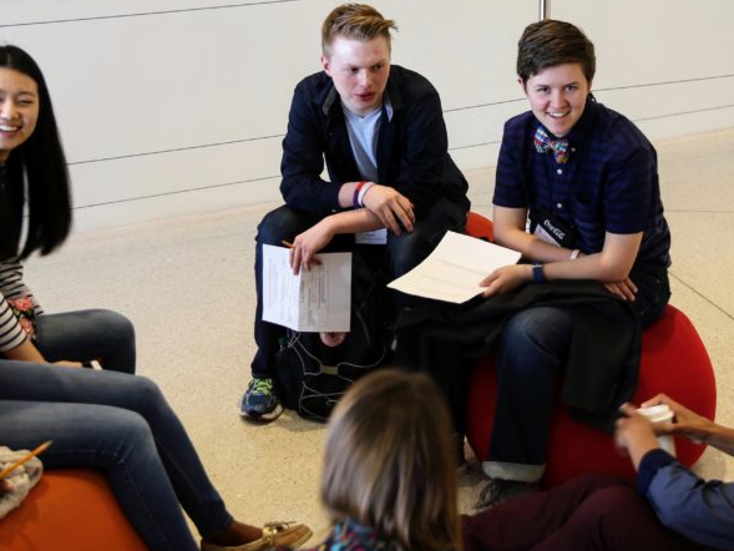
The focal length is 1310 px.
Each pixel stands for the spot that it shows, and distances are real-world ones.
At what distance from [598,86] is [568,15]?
21.6 inches

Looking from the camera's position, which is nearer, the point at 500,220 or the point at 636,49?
the point at 500,220

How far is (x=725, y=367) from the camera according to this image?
5.10 m

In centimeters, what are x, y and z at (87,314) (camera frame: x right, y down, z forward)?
(-88, 12, 408)

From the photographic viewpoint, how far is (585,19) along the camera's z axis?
8.19m

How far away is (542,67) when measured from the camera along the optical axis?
156 inches

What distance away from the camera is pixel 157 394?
3.52 metres

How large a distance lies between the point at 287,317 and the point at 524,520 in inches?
58.5

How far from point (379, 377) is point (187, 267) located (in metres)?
4.39

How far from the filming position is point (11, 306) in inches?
154

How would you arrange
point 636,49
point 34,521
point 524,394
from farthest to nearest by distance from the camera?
point 636,49 > point 524,394 > point 34,521

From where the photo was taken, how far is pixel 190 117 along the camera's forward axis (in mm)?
7123

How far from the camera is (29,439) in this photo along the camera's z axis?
3210 mm

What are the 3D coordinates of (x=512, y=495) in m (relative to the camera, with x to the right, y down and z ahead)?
(0.45, 0.69, 4.12)

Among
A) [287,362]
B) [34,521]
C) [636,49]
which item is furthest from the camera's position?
[636,49]

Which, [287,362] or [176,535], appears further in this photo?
[287,362]

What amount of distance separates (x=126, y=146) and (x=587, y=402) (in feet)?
12.5

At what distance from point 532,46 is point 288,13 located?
345cm

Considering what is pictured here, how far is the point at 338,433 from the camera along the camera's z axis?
6.76 ft

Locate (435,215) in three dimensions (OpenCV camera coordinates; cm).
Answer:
(24, -21, 465)

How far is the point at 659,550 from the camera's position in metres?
3.02

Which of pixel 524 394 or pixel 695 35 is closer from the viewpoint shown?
pixel 524 394

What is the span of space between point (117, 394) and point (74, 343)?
582 mm
